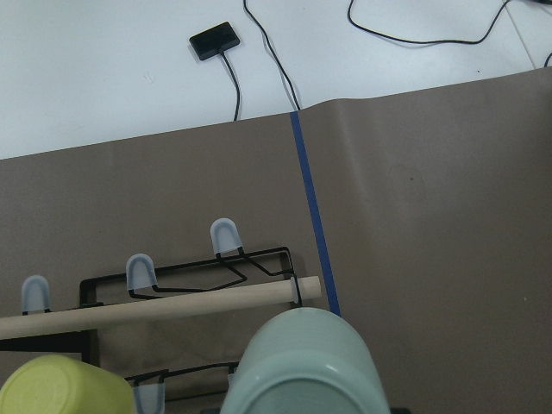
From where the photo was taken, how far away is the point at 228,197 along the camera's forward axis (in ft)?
1.53

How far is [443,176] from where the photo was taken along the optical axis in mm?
460

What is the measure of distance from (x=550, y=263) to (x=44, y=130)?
70.5 centimetres

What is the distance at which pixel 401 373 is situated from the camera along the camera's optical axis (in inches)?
15.61

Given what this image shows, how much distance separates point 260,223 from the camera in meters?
0.45

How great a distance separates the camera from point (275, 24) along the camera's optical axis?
671 millimetres

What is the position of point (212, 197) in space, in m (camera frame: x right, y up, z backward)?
(-0.074, 0.014, -0.467)

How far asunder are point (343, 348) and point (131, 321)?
0.516 feet

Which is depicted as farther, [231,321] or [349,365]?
[231,321]

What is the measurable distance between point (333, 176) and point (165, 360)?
0.887 ft

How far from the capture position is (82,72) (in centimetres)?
65.9

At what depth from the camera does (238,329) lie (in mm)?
416

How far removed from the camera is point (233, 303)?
25.0 centimetres

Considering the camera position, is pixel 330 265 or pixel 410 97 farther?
pixel 410 97

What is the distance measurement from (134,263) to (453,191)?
13.85 inches

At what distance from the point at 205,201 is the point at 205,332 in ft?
0.48

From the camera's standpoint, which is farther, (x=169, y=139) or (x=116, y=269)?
(x=169, y=139)

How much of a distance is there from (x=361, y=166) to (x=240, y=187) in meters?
0.14

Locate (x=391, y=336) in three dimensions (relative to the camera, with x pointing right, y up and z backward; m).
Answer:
(0.117, -0.131, -0.408)

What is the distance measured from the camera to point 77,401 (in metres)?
0.26

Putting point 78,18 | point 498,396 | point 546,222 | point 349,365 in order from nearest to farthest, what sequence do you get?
point 349,365
point 498,396
point 546,222
point 78,18

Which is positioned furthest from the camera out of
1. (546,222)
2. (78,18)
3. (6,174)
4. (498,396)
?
(78,18)

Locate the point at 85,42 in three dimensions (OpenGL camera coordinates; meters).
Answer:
(-0.323, 0.282, -0.678)
